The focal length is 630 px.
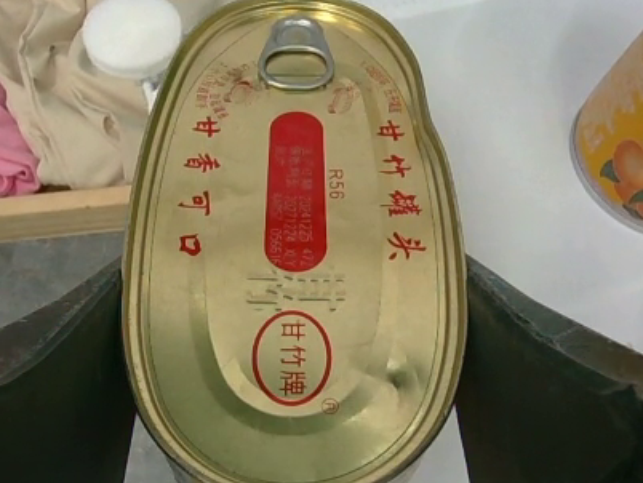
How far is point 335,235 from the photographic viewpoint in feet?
0.412

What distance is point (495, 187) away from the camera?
221 mm

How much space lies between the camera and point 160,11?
0.720 feet

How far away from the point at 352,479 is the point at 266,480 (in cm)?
1.5

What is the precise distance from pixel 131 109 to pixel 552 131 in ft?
1.151

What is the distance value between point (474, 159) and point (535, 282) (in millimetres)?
48

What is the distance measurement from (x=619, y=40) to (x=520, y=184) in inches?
3.21

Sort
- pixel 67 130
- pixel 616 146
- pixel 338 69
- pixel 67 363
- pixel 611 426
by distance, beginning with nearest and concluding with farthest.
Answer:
1. pixel 611 426
2. pixel 67 363
3. pixel 338 69
4. pixel 616 146
5. pixel 67 130

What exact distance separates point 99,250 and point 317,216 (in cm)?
42.7

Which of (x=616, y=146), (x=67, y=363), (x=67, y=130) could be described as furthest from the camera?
(x=67, y=130)

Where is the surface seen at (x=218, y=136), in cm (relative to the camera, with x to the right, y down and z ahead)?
(-2.2, -2.2, 13.2)

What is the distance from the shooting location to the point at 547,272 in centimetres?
21.1

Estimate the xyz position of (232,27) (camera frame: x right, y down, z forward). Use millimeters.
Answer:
(-21, -49, 141)

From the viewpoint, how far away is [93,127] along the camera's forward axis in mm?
473

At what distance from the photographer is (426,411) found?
11.8 cm

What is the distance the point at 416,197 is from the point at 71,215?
1.350 ft

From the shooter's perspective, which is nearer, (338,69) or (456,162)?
(338,69)

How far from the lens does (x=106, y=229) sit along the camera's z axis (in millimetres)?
512

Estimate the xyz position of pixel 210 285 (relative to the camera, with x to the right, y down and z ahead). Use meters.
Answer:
(-0.022, 0.008, 0.121)

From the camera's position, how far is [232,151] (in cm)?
13.1

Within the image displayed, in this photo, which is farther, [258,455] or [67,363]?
[258,455]

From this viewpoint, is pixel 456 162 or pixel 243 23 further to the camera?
pixel 456 162

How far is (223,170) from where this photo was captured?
0.129 metres
